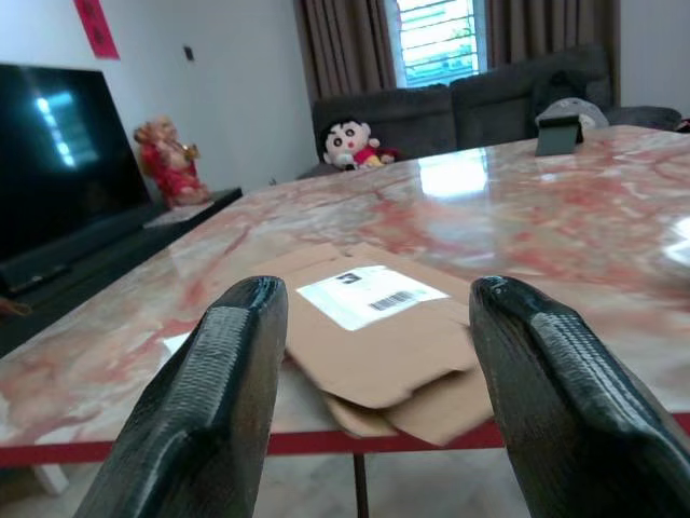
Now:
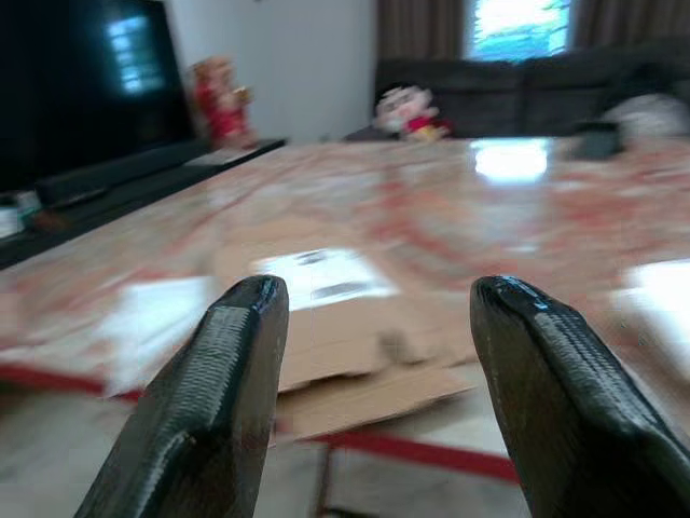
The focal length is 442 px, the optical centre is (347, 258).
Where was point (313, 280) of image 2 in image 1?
[364, 295]
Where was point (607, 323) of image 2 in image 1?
[657, 280]
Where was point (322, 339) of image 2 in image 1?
[408, 345]
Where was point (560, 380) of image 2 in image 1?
on the gripper
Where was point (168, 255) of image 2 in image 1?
[189, 305]
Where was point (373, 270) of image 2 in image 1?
[416, 277]
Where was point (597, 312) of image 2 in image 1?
[646, 273]
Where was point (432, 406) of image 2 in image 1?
hidden
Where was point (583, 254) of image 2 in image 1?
[600, 229]
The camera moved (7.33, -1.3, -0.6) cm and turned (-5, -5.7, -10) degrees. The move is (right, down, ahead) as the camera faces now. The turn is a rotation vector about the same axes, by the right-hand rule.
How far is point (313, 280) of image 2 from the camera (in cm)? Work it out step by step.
Match in image 1: (364, 295)
Lens distortion: small
Corrected for the turn = (364, 295) rotated by (5, 5.7, 10) degrees = (405, 263)
Shift in x = 405 - 313 = 92 px
Pixels from centre = 405 - 347 = 58 px
Depth = (focal length * move right - pixels from centre * move ahead) / shift = (442 * 7.33 - 58 * (-0.6)) / 92 = (3239.86 - (-34.8)) / 92 = 3274.66 / 92 = 35.6 cm
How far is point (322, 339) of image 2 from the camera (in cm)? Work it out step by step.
Match in image 1: (408, 345)
Lens distortion: small
Corrected for the turn = (408, 345) rotated by (5, 5.7, 10) degrees = (439, 320)
Shift in x = 439 - 322 = 117 px
Pixels from centre = 439 - 347 = 92 px
Depth = (focal length * move right - pixels from centre * move ahead) / shift = (442 * 7.33 - 92 * (-0.6)) / 117 = (3239.86 - (-55.2)) / 117 = 3295.06 / 117 = 28.2 cm
